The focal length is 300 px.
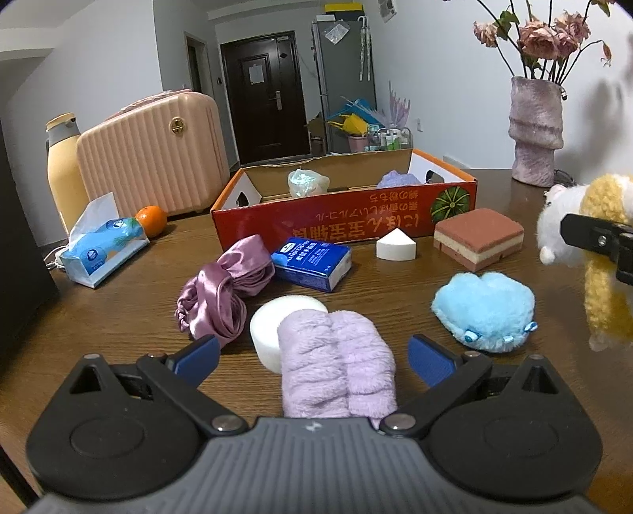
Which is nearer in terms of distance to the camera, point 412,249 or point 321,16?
point 412,249

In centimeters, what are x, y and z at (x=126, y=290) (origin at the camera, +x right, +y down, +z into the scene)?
(-25.0, 3.5, 33.5)

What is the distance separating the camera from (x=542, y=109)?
0.405 meters

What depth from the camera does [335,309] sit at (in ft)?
0.866

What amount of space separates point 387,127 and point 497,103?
1.423m

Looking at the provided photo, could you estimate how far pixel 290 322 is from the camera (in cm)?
16.1

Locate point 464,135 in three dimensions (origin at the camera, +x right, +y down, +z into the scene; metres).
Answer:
(0.704, -0.607, 1.179)

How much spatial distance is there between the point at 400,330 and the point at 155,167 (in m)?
0.497

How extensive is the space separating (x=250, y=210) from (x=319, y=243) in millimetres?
85

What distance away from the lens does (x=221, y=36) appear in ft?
11.311

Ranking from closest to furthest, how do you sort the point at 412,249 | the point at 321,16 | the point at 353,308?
the point at 353,308, the point at 412,249, the point at 321,16

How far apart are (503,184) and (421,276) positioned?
41.2 cm

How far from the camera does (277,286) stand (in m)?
0.306

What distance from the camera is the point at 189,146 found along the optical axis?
1.515 ft

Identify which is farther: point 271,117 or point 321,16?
point 271,117

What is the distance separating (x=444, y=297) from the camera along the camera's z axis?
220 mm

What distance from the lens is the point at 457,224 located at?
309mm

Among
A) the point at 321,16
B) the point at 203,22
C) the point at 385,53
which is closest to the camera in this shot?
the point at 385,53

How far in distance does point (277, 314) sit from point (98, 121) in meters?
3.213

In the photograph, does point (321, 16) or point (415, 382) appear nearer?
point (415, 382)

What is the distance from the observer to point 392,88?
2.049 meters

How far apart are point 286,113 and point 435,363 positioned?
4.843 meters

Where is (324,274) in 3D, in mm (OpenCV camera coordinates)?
(9, 10, 274)
